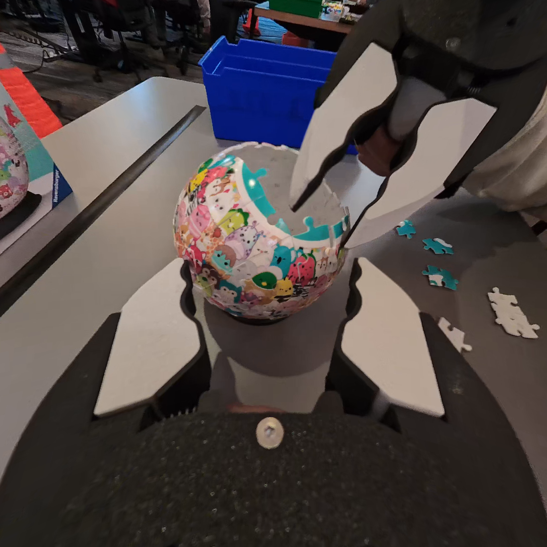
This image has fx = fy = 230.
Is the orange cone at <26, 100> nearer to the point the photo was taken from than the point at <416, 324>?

No

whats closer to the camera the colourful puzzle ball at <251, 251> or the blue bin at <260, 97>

colourful puzzle ball

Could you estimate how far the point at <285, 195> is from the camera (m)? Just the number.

0.127

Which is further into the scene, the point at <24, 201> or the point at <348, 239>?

point at <24, 201>

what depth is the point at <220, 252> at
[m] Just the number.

0.121

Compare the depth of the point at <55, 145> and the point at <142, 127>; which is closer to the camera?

point at <55, 145>

